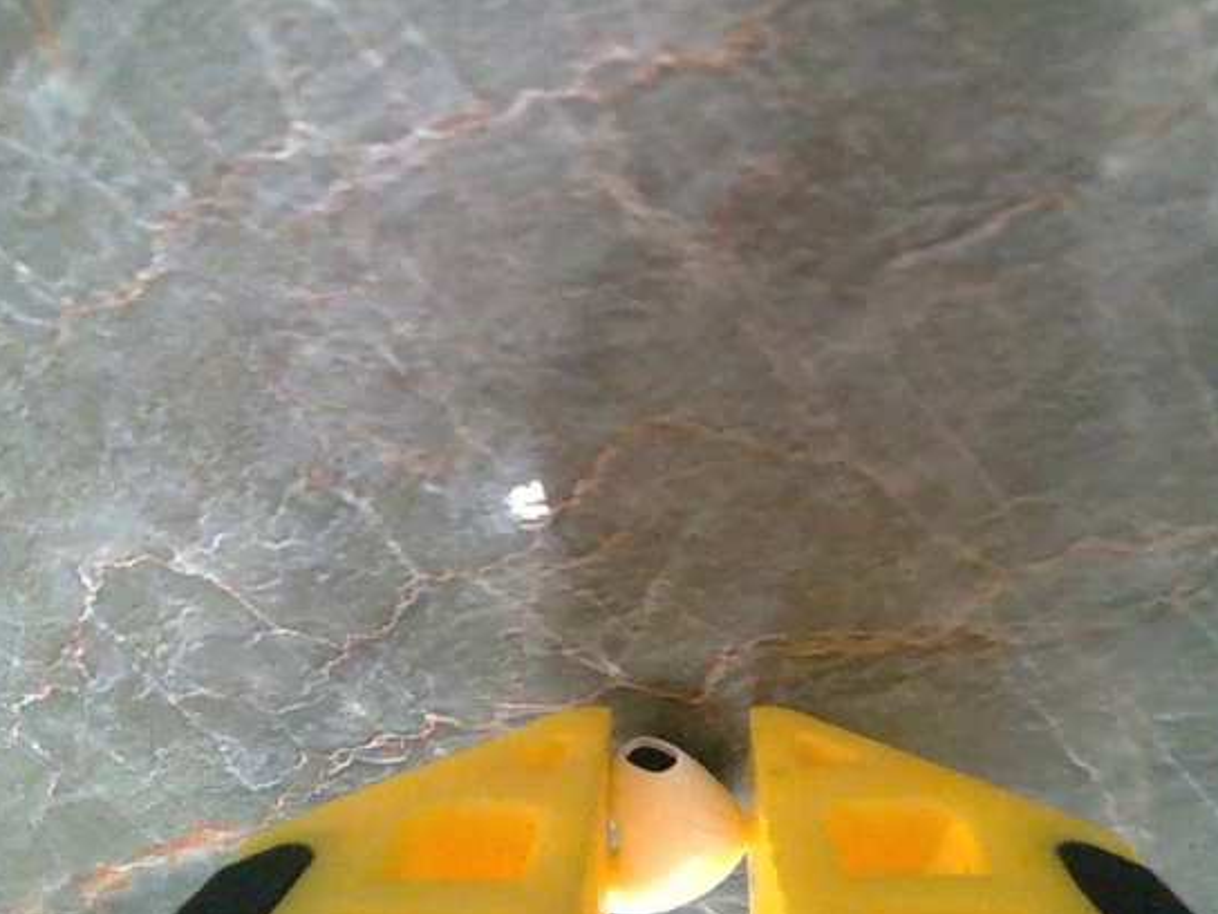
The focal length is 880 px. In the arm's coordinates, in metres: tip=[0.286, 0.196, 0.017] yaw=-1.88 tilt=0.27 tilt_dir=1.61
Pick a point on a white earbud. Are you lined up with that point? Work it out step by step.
White earbud: pixel (681, 823)
Going straight down, the gripper lands at: (682, 747)
Error right in the picture ≈ 0.003 m
Error up in the picture ≈ -0.001 m
Picture right, in the arm's axes = (cos(yaw), sin(yaw)) = (cos(-1.88), sin(-1.88)) = (-0.304, -0.953)
Picture up, in the arm's axes = (-sin(yaw), cos(yaw)) = (0.953, -0.304)
Move = error right * picture right + error up * picture up = 0.003 * (-0.304, -0.953) + (-0.001) * (0.953, -0.304) = (-0.002, -0.003) m
Goal = tip + move = (0.286, 0.196) + (-0.002, -0.003) = (0.284, 0.193) m
Length of the move = sqrt((-0.002)^2 + (-0.003)^2) = 0.004 m
Lined up (within 0.02 m)? 0.004 < 0.02, so yes
